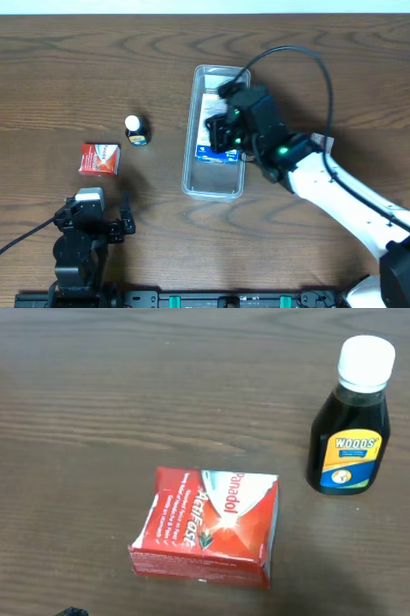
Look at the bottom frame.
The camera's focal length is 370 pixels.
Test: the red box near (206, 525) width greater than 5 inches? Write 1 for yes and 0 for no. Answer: 0
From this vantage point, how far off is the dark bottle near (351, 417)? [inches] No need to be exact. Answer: Its depth is about 9 inches.
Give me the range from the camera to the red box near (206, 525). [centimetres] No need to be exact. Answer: That's 22 centimetres.
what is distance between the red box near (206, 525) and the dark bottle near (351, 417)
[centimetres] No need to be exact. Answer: About 11 centimetres.
